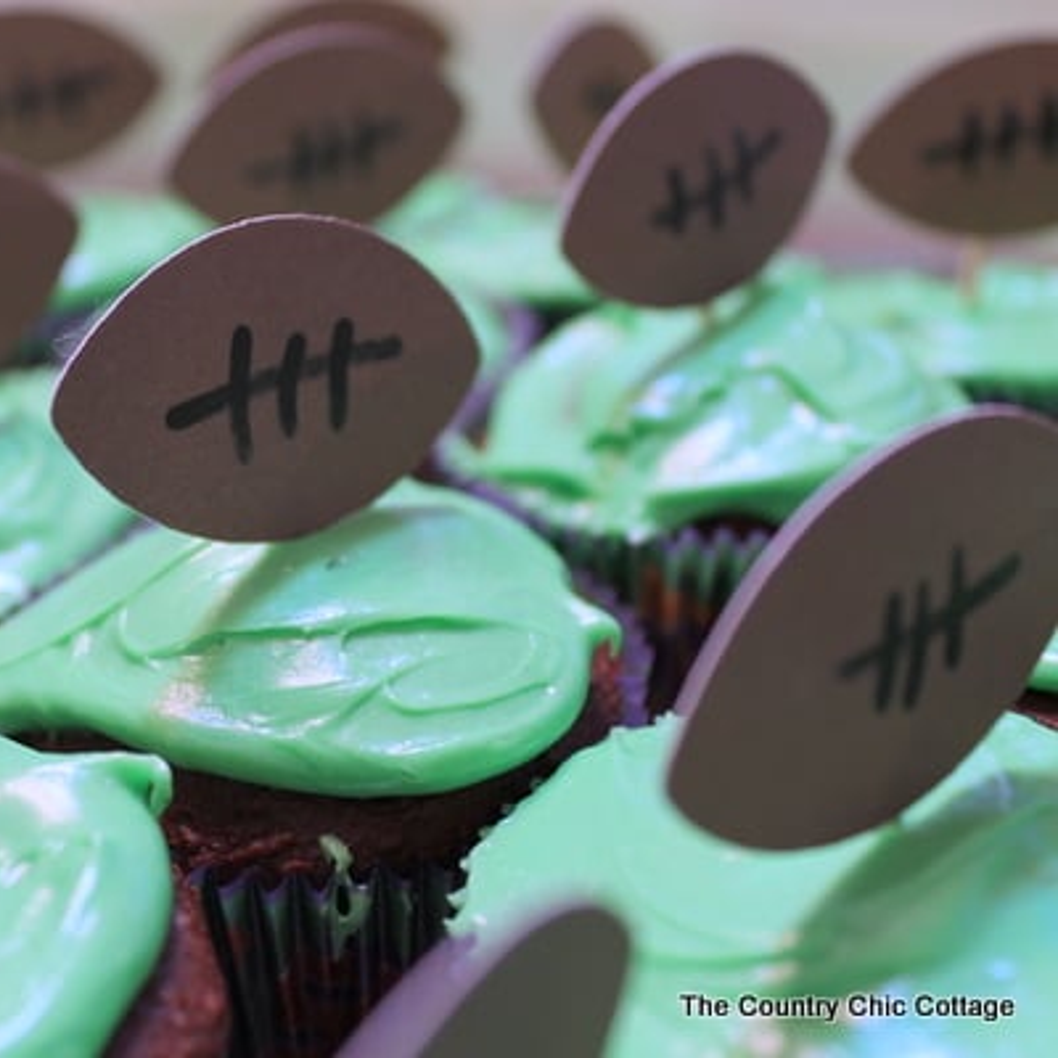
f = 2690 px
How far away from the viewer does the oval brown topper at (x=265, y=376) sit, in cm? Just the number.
29.0
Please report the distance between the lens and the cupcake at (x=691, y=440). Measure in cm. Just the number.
34.1
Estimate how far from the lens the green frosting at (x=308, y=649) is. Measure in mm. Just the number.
296
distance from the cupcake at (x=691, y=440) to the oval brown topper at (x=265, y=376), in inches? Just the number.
2.9
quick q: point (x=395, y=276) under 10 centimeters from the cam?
No
